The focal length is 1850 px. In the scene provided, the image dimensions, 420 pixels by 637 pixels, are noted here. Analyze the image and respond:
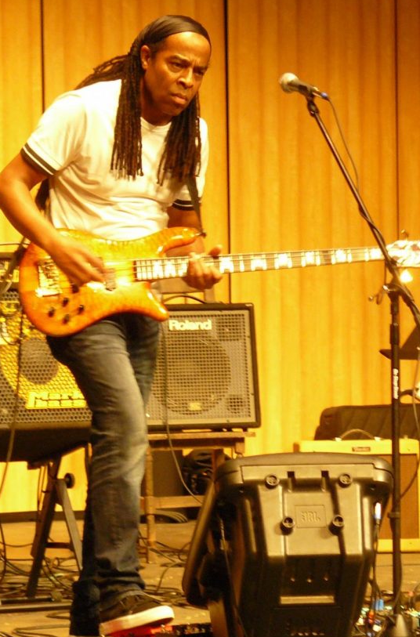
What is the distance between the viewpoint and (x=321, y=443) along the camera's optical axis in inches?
330

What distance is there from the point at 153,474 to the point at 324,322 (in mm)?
2008

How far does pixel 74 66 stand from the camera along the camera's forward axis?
10.8 meters

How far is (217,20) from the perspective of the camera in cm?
1136

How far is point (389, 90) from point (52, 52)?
247 centimetres

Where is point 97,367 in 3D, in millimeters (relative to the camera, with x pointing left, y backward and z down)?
(292, -4815, 128)

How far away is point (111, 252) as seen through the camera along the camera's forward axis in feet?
16.6

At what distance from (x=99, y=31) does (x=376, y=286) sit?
2.48 meters

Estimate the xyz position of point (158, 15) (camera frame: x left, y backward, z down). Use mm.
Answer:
(310, -11182, -1832)

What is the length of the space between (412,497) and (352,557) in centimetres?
445

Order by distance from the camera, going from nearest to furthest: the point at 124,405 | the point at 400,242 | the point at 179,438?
1. the point at 124,405
2. the point at 400,242
3. the point at 179,438

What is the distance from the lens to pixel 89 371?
190 inches

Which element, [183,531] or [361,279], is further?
[361,279]

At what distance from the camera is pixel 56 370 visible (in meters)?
6.34

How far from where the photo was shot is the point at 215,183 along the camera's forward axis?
37.2 ft

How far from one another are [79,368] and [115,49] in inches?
250

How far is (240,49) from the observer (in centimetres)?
1139

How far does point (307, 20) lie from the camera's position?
38.4 ft

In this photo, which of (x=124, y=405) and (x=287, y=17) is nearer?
(x=124, y=405)

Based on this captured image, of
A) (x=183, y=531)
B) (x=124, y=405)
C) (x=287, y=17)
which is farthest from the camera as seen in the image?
(x=287, y=17)

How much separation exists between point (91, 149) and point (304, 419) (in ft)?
22.1

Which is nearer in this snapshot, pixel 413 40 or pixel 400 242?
pixel 400 242

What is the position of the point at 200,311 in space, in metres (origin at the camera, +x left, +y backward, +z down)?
(0.04, -8.24, -0.03)
